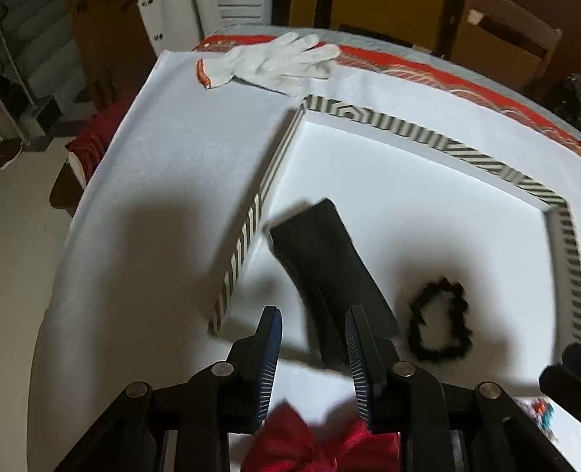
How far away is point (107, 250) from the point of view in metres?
0.211

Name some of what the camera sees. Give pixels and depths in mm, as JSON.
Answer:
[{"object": "white glove", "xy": [276, 60], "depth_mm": 321}, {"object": "black scrunchie", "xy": [439, 324], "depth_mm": 193}, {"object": "black pouch", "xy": [323, 263], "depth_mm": 180}, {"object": "red bow", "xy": [314, 457], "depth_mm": 135}]

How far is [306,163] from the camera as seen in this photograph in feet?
0.834

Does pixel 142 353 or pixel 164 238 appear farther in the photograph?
pixel 164 238

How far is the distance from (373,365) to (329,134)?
23.8 centimetres

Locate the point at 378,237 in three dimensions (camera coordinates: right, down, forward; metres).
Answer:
(0.071, 0.001, 0.225)

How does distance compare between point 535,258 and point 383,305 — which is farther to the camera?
point 535,258

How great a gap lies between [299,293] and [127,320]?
0.438 feet

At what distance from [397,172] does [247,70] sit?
0.218 metres

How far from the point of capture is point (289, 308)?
0.197m

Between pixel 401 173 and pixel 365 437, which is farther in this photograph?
pixel 401 173

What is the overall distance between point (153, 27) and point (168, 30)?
0.167 feet

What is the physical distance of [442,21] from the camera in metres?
0.577

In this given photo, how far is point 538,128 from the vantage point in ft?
1.125

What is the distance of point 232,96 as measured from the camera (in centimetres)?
29.7

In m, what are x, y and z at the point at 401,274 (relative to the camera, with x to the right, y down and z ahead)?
(0.087, 0.030, 0.212)

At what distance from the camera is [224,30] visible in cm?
38.3

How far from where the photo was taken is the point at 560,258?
214 millimetres
